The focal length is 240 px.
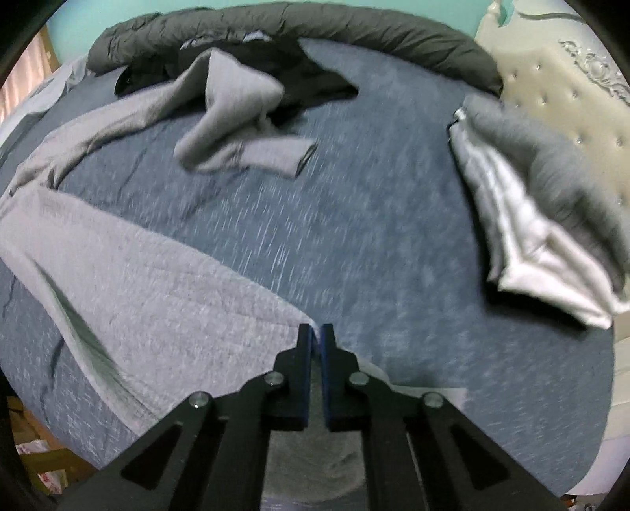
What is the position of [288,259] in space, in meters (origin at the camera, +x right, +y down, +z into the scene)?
(-0.024, -0.010, 0.217)

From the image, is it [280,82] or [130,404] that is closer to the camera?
[130,404]

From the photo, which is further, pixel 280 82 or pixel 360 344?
pixel 280 82

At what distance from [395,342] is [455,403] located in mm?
80

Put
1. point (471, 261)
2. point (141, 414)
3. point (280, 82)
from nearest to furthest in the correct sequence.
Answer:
point (141, 414) < point (471, 261) < point (280, 82)

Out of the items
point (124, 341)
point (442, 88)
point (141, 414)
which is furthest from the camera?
point (442, 88)

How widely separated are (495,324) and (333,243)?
7.32 inches

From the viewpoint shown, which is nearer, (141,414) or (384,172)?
(141,414)

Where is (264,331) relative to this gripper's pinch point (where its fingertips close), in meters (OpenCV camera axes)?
(-0.035, 0.004, 0.027)

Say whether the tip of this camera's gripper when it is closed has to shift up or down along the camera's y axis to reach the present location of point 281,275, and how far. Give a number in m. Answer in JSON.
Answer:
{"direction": "up", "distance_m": 0.033}

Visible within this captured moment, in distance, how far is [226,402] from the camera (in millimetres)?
69

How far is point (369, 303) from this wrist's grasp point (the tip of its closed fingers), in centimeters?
8.5

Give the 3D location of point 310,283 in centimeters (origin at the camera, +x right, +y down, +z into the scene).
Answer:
(-0.4, 1.1, 20.7)

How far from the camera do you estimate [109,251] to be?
0.20 meters

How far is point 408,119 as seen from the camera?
1.157 ft

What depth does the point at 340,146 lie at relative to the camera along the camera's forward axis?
0.29m

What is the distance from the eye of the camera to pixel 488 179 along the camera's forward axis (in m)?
0.19

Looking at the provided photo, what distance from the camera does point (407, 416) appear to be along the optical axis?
0.211ft

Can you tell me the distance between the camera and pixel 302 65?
1.144ft

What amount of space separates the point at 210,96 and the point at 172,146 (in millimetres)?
90

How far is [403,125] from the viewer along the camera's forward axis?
338mm

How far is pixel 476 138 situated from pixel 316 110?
24.6 cm

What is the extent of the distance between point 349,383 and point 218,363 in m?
0.11

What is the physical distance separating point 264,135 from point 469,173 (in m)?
0.26

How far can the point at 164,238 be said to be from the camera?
0.645ft

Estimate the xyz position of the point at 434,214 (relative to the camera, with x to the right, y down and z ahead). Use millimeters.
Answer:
(138, -66, 252)

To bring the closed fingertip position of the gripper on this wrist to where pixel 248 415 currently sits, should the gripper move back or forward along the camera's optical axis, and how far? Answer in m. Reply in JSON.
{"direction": "back", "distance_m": 0.068}
